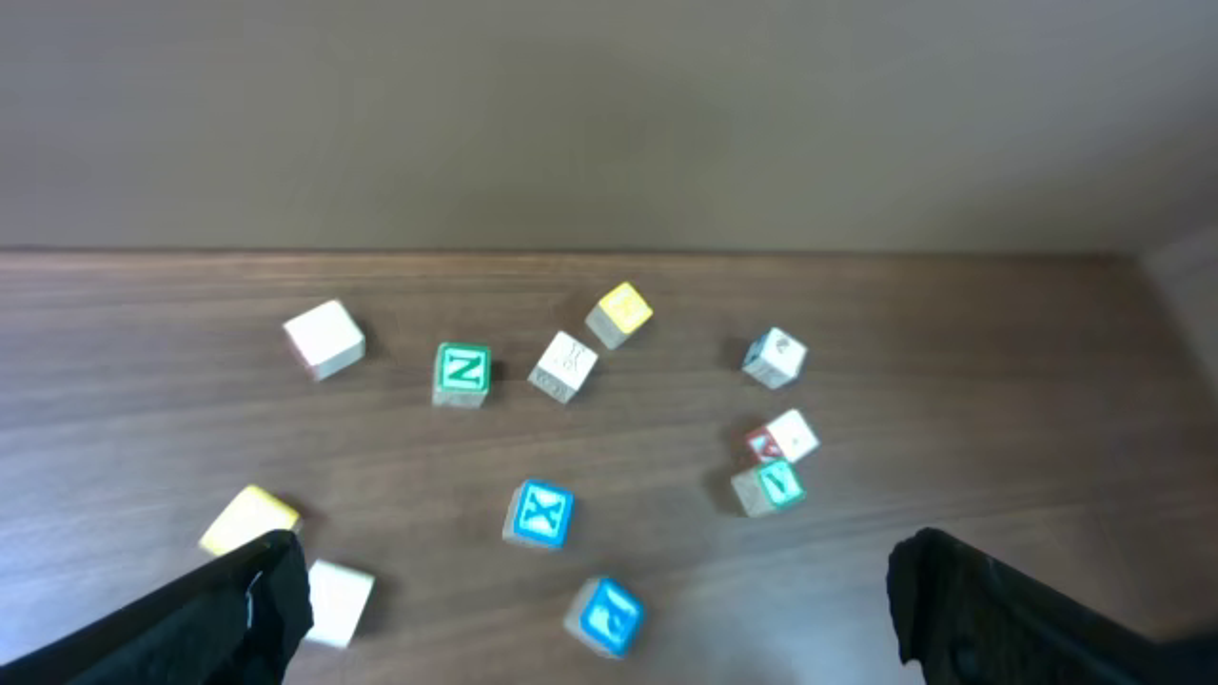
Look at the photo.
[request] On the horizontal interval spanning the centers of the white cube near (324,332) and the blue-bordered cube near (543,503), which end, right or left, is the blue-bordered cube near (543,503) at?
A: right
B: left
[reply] A
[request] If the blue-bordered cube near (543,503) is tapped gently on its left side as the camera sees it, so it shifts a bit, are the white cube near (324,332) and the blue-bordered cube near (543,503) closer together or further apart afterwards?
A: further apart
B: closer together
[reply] A
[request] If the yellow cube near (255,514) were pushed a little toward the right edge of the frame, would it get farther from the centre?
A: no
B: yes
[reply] A
